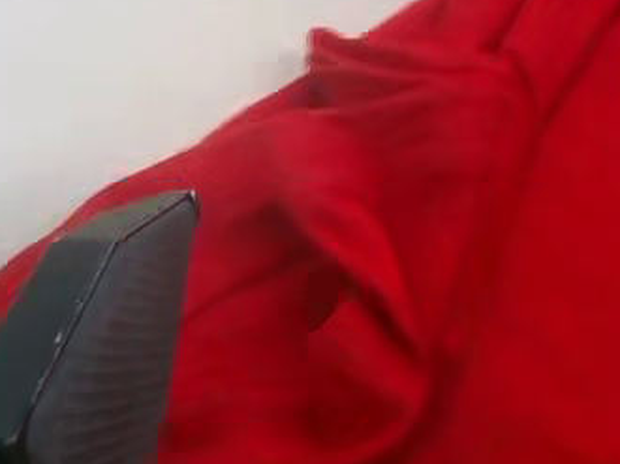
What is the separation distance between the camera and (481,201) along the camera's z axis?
164 mm

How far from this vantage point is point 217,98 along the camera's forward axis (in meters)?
0.199

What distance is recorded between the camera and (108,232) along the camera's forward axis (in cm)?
8.0

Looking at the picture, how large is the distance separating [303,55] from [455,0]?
0.050m

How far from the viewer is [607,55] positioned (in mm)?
218

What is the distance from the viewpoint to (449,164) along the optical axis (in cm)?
16.8

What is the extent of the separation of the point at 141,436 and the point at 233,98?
131mm

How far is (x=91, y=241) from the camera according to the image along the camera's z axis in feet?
0.255

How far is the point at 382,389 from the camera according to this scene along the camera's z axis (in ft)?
0.409

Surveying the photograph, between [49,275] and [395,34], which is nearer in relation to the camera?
[49,275]

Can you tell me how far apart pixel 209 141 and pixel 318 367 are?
2.95 inches

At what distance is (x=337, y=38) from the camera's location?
202 millimetres

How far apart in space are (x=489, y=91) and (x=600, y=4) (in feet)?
0.237

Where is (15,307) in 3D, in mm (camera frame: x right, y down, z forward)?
(-26, 7, 70)

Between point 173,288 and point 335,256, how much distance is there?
49 millimetres

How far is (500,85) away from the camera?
0.619ft

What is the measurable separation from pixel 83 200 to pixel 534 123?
0.115m

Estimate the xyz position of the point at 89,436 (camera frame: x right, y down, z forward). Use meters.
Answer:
(-0.019, 0.018, 0.068)

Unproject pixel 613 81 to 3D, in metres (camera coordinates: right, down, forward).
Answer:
(0.090, -0.044, 0.210)
